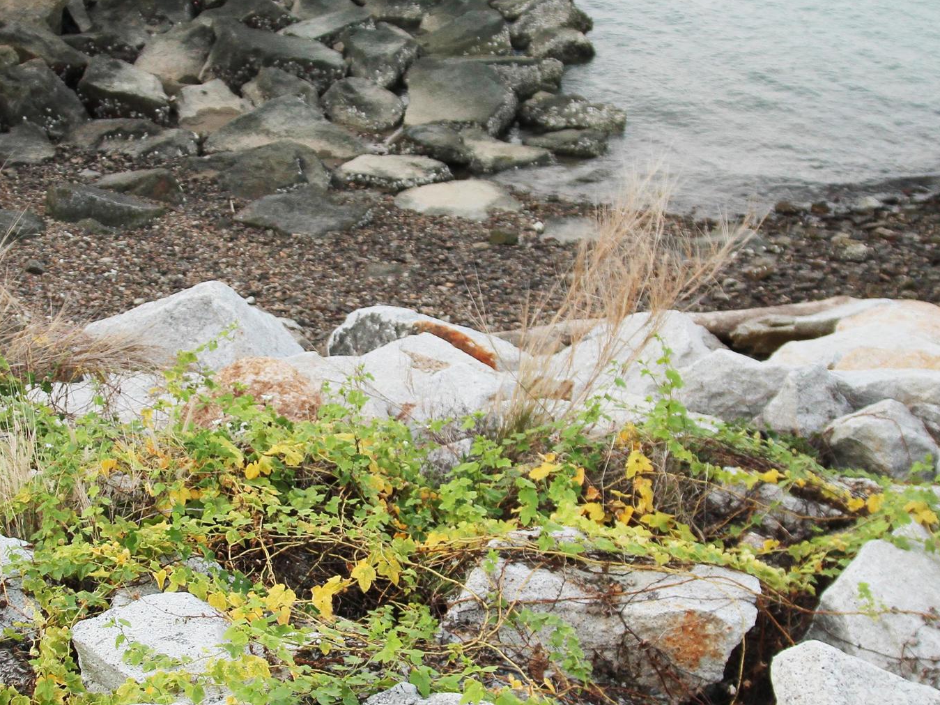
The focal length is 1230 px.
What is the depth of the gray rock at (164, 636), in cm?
259.0
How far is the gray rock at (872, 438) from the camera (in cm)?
396.1
